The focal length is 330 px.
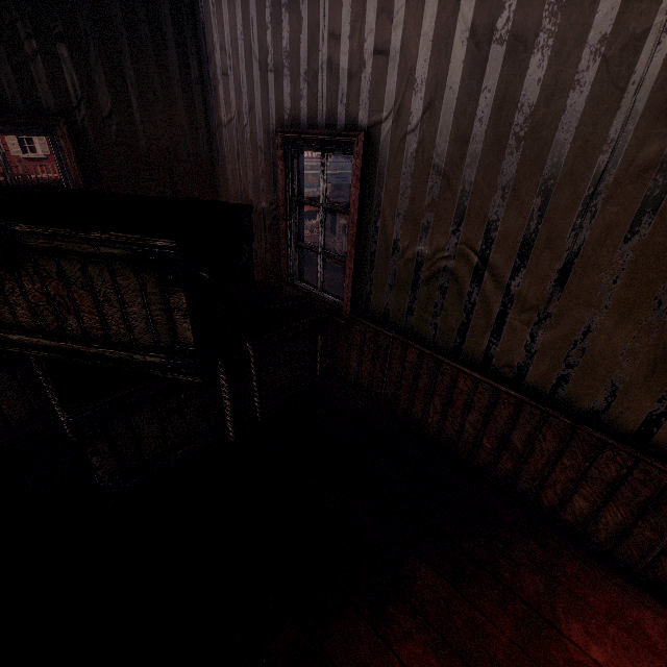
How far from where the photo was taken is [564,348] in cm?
197

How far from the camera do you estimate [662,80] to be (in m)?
1.38

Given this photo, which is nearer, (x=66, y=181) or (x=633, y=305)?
(x=633, y=305)

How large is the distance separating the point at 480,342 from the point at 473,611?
159 cm

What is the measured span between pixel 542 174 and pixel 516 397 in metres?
1.36

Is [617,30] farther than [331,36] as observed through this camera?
No

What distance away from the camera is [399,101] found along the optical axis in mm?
2184

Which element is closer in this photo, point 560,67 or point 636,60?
point 636,60

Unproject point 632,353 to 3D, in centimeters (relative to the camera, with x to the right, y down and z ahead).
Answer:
(156, 11, 175)

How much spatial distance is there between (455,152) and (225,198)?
302cm

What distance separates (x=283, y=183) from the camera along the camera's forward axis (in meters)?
3.17

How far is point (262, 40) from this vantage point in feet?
9.38

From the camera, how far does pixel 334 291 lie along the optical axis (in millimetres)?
18031

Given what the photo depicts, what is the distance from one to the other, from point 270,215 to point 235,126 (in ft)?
3.23

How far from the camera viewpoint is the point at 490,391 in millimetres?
2363

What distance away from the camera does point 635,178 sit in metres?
1.53

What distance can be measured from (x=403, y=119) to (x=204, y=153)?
274cm

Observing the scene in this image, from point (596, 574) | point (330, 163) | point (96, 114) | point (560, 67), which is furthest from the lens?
point (330, 163)

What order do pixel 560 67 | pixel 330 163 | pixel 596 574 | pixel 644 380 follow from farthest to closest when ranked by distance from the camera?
1. pixel 330 163
2. pixel 596 574
3. pixel 644 380
4. pixel 560 67

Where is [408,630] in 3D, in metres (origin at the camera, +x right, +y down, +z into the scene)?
(0.40, 1.60, 1.80)

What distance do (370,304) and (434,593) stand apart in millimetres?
2065

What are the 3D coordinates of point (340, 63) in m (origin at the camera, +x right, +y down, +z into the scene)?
(0.05, -1.95, 2.40)

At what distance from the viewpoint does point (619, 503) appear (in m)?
2.00
